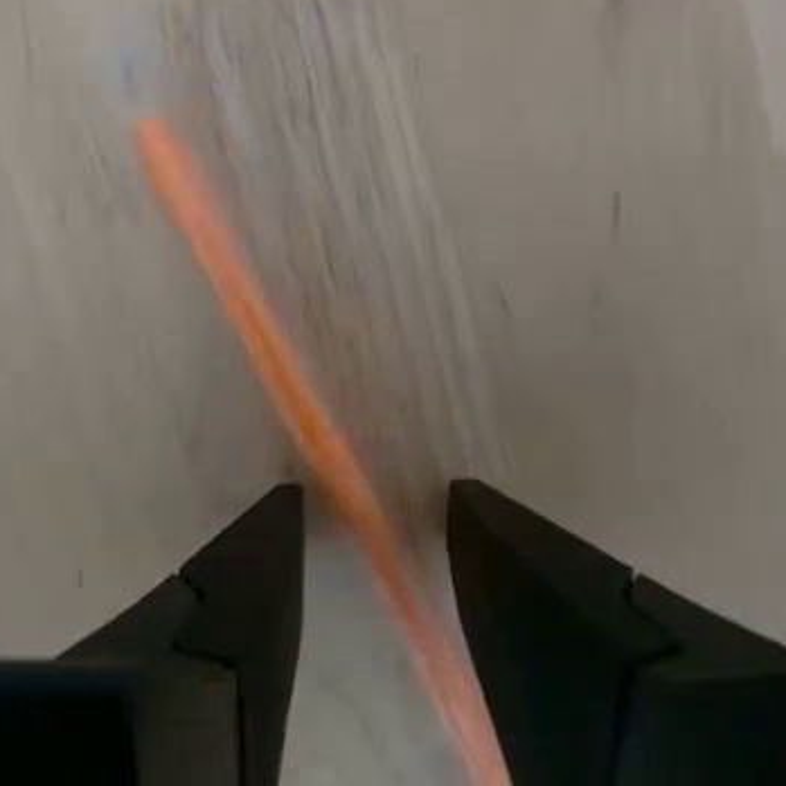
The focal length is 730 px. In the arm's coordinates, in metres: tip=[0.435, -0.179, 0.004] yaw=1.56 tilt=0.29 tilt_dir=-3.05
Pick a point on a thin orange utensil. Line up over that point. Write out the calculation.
Thin orange utensil: pixel (257, 347)
Going straight down, the gripper lands at: (370, 507)
Error right in the picture ≈ -0.016 m
Error up in the picture ≈ 0.024 m
Picture right, in the arm's axes = (cos(yaw), sin(yaw)) = (cos(1.56), sin(1.56)) = (0.011, 1.000)
Picture up, in the arm's axes = (-sin(yaw), cos(yaw)) = (-1.000, 0.011)
Move = error right × picture right + error up × picture up = -0.016 × (0.011, 1.000) + 0.024 × (-1.000, 0.011) = (-0.024, -0.016) m
Target = tip + move = (0.435, -0.179) + (-0.024, -0.016) = (0.411, -0.195) m
Length of the move = √((-0.024)² + (-0.016)²) = 0.029 m
Already lined up (within 0.02 m)? 0.029 ≥ 0.02, so no
